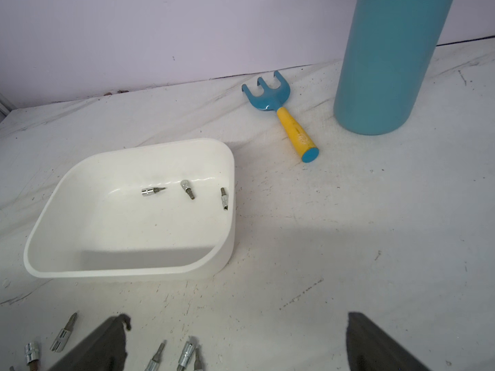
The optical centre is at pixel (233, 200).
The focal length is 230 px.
Query: What are the camera-frame x, y, z coordinates of the yellow handle, in centimetres? The axes are x right, y down, z forward.
Result: (9.6, -6.3, 31.0)
Query: Vector, fingertips to the blue vase, camera axes x right, y down, z forward, centimetres.
Result: (15.9, -20.5, 12.7)
